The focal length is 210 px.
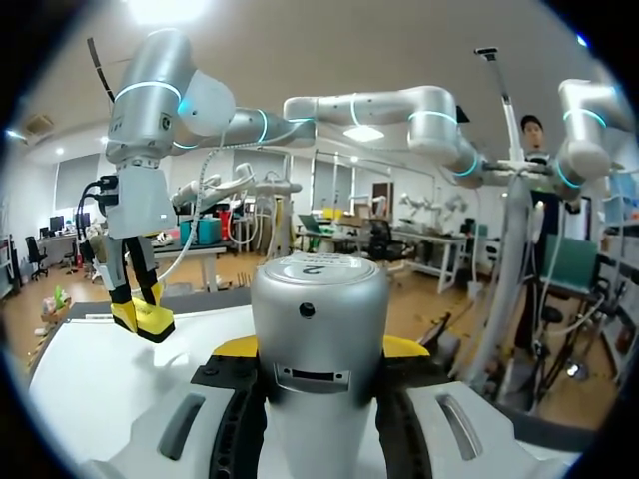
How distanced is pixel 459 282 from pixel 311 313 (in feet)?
11.89

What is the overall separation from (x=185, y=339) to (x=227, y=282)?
2.43 metres

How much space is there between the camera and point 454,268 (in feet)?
9.13

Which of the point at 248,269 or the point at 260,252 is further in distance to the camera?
the point at 260,252

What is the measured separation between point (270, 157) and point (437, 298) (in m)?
4.52

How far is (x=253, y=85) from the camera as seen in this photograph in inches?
80.37

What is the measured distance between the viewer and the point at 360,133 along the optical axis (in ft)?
12.02

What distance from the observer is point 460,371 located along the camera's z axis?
0.72 metres

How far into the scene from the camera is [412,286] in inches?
109.88

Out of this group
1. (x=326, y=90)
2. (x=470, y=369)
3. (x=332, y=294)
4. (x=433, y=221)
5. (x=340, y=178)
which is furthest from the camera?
(x=340, y=178)

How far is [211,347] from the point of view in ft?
0.91

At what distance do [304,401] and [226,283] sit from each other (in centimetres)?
271.0

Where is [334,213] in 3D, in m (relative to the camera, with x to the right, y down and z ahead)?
(0.222, -0.744, 4.577)

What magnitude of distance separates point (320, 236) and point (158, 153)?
2.01 m

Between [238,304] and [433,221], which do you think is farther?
[433,221]

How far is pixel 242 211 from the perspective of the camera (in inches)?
170.54

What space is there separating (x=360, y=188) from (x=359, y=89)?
3054 mm

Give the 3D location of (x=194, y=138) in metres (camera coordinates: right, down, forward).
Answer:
(-0.201, -0.168, 0.248)

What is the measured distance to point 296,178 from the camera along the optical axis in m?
4.64

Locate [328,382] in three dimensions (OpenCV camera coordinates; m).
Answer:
(0.002, 0.049, 0.065)

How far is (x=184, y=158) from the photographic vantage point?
137.96 inches

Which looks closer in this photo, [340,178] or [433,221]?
[433,221]

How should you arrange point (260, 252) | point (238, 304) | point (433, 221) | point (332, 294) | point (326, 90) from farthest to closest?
point (260, 252) > point (433, 221) > point (326, 90) > point (238, 304) > point (332, 294)
